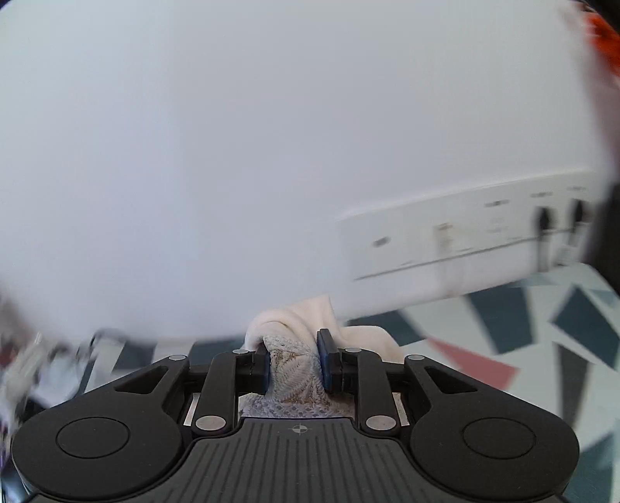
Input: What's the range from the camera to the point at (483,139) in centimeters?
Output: 26.8 centimetres.
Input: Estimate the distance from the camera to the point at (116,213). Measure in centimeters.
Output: 37.0 centimetres.
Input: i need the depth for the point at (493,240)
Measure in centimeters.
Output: 32.8 centimetres.
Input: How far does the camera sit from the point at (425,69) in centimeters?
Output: 23.9 centimetres.
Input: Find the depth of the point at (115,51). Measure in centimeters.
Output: 24.5 centimetres.
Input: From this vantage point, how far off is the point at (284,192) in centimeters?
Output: 33.6 centimetres.
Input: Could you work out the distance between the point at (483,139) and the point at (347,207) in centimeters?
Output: 19.5 centimetres.
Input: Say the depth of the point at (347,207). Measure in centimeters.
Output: 33.7 centimetres.
